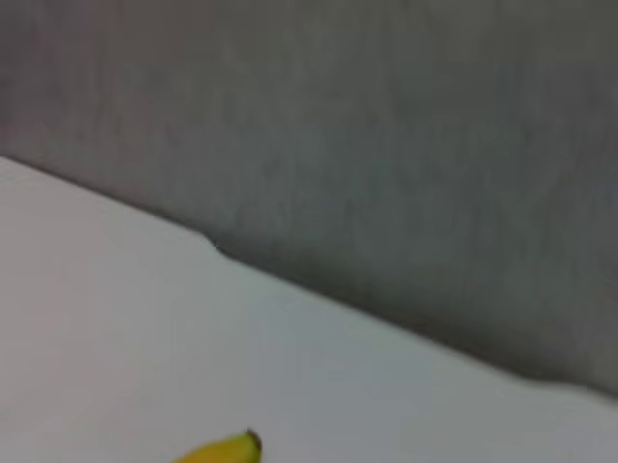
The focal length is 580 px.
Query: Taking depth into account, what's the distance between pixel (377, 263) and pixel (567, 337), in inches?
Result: 7.0 inches
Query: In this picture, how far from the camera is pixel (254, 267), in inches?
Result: 25.5 inches
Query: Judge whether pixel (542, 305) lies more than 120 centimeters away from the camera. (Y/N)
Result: N
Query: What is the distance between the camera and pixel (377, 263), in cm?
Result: 57.0 centimeters
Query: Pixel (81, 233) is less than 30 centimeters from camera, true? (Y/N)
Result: N
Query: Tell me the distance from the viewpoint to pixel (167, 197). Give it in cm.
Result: 67.1 centimeters
